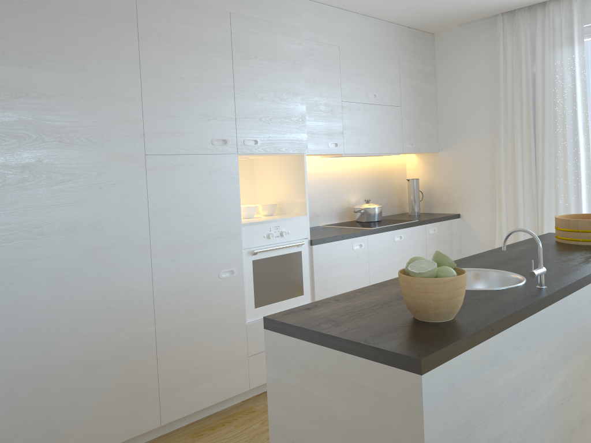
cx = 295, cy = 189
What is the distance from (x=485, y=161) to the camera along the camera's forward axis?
15.3 feet

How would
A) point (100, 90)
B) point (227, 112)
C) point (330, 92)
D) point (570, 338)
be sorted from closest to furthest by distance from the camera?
point (570, 338) < point (100, 90) < point (227, 112) < point (330, 92)

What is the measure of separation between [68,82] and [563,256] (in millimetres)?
2513

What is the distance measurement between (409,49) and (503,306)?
348 cm

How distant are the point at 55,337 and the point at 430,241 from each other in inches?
125

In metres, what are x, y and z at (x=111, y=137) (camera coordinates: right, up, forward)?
(-0.92, 0.26, 2.56)

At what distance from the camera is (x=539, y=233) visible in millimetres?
4235

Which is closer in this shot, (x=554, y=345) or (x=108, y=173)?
(x=554, y=345)

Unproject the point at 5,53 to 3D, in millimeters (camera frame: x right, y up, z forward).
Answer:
(-1272, 597, 2241)

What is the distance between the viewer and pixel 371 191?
491 cm

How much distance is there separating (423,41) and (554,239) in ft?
8.25

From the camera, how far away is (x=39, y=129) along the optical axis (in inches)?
91.8

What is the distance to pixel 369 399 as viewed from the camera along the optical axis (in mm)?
1362

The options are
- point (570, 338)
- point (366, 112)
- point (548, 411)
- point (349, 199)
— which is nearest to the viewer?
point (548, 411)

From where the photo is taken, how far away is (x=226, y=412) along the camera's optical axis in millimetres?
3072

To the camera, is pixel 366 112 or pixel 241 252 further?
pixel 366 112

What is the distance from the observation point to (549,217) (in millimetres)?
4174

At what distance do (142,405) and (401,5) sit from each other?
336 centimetres

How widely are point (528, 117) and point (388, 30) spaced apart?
140cm

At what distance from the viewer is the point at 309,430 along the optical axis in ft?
5.06

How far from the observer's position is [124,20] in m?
2.62

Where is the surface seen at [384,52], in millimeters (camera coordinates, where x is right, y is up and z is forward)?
(774, 1186, 4435)
